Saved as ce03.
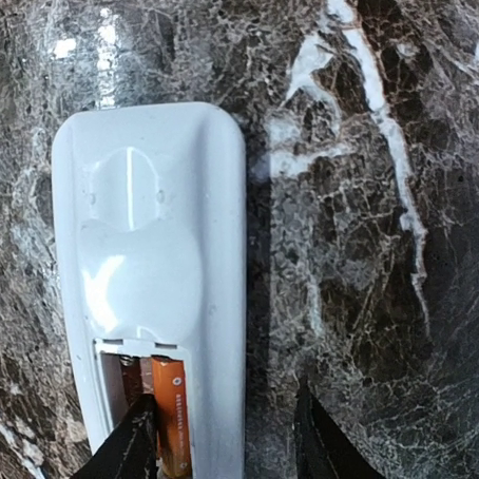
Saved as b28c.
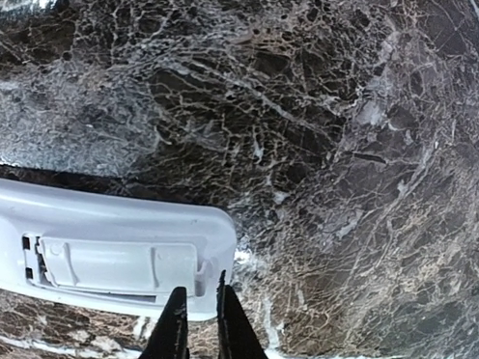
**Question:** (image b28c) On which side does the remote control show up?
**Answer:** left

